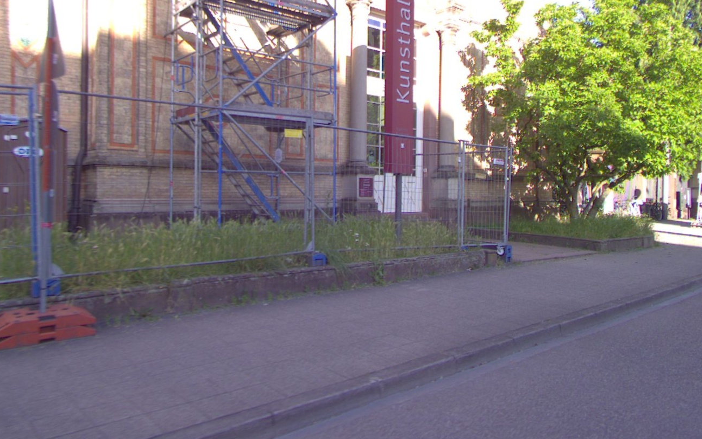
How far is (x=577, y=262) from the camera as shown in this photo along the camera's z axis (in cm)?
1101

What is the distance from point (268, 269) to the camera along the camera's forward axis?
22.3 ft

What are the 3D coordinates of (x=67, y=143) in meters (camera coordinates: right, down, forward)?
(-5.42, -1.39, 9.69)

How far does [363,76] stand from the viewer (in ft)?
43.2

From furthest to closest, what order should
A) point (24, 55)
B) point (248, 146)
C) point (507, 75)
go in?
point (507, 75) → point (248, 146) → point (24, 55)

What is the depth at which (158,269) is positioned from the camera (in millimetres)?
5950

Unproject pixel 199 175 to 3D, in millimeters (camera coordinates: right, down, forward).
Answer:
(-3145, -873, 10791)

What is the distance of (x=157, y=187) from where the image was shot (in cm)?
1021

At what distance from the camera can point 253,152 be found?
11.7 meters

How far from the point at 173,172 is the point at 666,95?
1212cm

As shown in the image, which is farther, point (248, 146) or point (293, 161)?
point (293, 161)

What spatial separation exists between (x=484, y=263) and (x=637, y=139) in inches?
230

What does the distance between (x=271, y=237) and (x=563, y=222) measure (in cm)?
1044

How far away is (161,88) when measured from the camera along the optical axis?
10194mm

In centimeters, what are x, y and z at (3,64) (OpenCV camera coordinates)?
(-631, -269, 902)

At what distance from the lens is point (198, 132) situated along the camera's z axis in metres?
10.2

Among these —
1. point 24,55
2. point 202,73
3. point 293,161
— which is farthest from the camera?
point 293,161

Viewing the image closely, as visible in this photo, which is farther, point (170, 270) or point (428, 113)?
point (428, 113)

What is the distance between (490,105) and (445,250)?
376 inches

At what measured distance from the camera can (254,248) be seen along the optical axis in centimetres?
714

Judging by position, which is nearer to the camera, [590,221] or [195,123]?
[195,123]

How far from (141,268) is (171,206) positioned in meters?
4.65

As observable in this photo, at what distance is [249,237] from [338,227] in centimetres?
244
